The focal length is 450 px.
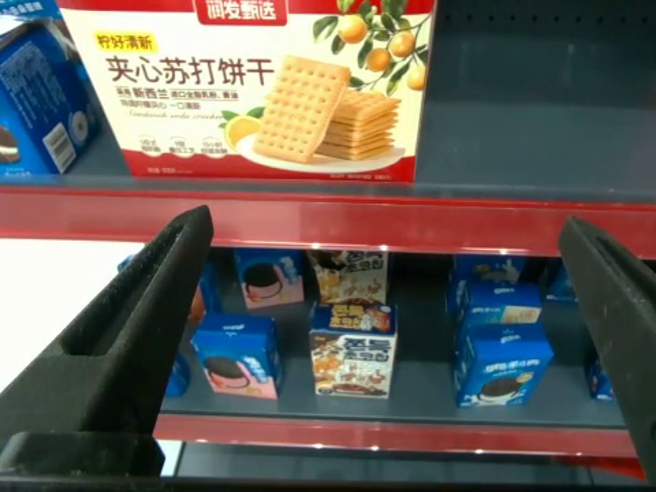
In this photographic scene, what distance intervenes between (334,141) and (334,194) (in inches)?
1.57

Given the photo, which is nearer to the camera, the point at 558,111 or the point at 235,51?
the point at 235,51

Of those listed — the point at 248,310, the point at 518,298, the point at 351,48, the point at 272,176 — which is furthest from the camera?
the point at 248,310

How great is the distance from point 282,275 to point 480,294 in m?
0.328

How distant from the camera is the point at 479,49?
1.544 feet

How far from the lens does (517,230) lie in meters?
0.311

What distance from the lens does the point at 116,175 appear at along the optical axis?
351 mm

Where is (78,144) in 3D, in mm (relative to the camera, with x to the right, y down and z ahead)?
(-199, -82, 365)

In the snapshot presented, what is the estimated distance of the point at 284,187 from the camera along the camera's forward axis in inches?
12.74

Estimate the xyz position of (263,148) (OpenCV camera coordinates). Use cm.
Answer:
(-4.4, -6.7, 30.9)

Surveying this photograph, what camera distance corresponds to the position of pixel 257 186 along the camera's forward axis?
1.072ft

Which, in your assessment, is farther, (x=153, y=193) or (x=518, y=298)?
(x=518, y=298)

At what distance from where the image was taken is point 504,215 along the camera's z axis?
0.307 meters

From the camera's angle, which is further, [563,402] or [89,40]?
[563,402]

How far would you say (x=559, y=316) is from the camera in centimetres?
74.5

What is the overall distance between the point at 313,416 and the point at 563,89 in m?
0.529

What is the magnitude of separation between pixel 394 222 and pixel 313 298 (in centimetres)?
50.6

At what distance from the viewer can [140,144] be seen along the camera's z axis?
0.326 meters

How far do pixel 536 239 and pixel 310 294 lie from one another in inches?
21.25

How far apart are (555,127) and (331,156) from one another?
210 millimetres

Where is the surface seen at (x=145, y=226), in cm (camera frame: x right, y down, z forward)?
(-14.0, -1.5, 35.0)

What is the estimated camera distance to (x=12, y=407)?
74 millimetres

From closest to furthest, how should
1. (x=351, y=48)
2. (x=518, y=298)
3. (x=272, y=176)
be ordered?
(x=351, y=48) < (x=272, y=176) < (x=518, y=298)
